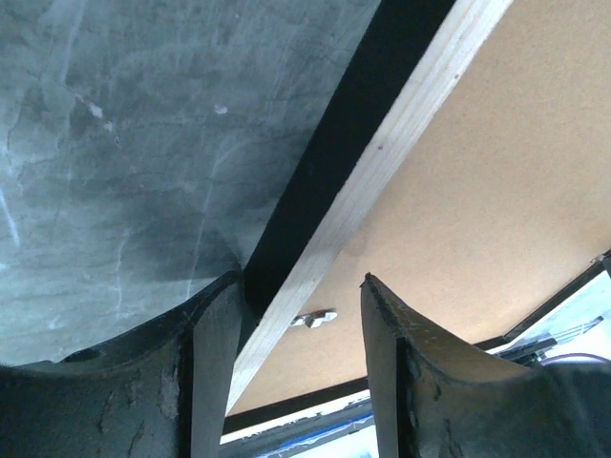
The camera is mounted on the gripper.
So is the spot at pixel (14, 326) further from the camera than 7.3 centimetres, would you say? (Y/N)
Y

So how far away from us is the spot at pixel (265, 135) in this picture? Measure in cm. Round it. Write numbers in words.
Eleven centimetres

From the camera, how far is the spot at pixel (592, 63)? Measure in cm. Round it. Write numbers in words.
Thirteen centimetres

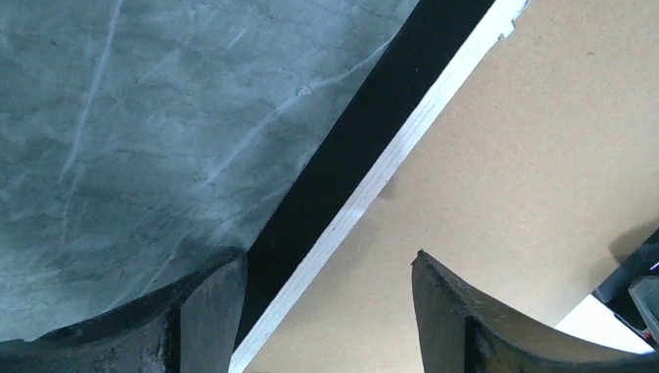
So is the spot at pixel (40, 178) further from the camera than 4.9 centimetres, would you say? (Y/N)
Y

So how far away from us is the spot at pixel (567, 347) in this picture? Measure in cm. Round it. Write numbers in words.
Six centimetres

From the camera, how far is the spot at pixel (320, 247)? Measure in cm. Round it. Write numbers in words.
Fourteen centimetres

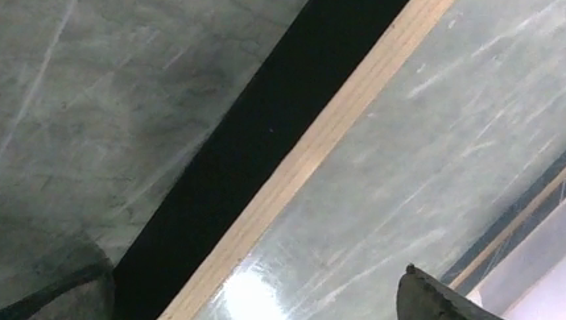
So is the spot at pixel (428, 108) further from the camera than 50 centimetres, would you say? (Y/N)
N

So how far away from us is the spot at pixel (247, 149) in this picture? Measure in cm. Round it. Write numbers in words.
Fourteen centimetres

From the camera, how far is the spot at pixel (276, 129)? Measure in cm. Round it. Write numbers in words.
Thirteen centimetres

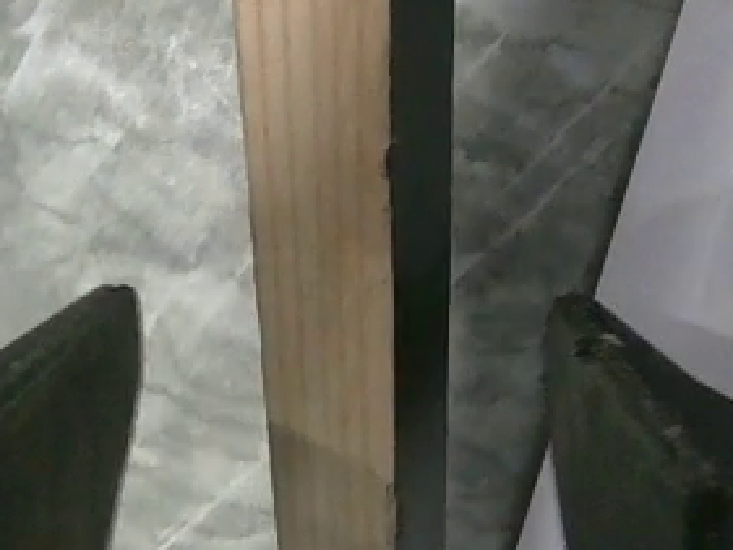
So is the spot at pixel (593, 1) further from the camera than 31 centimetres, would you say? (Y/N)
N

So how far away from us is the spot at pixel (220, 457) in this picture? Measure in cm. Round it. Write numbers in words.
Nineteen centimetres

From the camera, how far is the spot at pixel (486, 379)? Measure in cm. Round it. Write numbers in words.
Seventeen centimetres

